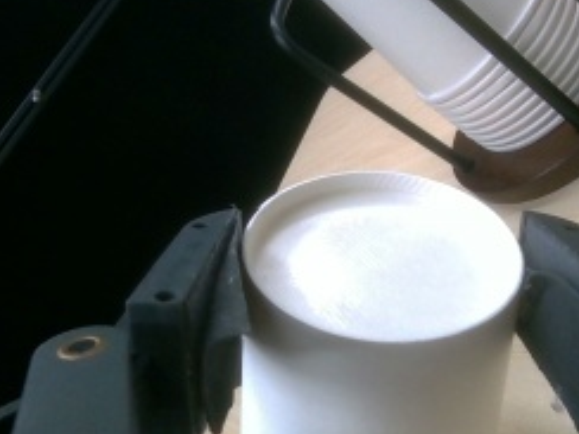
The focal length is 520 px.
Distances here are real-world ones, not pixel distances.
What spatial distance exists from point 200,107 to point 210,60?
0.463ft

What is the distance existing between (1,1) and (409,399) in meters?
1.482

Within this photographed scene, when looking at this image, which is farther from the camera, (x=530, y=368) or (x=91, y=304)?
(x=91, y=304)

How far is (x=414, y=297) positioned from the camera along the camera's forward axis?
7.9 centimetres

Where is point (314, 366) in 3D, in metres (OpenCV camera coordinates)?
(0.004, 0.022, 0.075)

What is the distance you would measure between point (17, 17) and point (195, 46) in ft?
1.393

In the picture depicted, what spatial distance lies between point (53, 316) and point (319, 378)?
52.28 inches

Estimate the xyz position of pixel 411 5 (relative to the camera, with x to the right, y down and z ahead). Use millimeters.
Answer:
(45, -77, 184)

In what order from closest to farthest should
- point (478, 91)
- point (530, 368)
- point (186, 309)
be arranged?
1. point (186, 309)
2. point (530, 368)
3. point (478, 91)

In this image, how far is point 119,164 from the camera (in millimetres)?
1335

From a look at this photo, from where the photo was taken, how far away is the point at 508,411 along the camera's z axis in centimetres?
17.4

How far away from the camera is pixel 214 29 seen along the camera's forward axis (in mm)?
1463

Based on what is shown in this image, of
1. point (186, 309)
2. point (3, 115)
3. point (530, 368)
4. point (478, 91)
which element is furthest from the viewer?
point (3, 115)

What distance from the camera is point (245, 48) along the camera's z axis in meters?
1.487

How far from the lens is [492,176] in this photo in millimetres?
226

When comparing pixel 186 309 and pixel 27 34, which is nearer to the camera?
pixel 186 309

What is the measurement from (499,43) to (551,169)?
0.057 metres

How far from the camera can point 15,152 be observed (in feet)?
4.099

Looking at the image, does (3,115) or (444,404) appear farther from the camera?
(3,115)

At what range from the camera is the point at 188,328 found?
6.5cm

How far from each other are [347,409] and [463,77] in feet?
0.519

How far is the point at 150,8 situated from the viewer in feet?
4.637

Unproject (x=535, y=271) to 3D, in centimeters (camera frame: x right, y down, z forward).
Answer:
(4.3, 1.0, 8.6)
